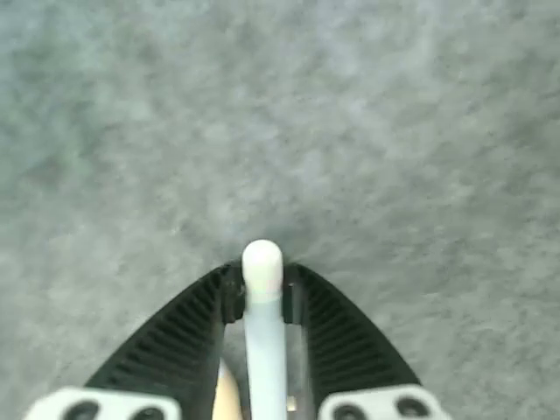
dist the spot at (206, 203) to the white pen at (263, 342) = 5 centimetres
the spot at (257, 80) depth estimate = 10 centimetres
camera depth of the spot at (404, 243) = 12 centimetres
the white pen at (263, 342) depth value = 12 centimetres
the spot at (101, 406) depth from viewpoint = 7 centimetres
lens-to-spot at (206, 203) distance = 11 centimetres
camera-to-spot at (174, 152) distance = 11 centimetres
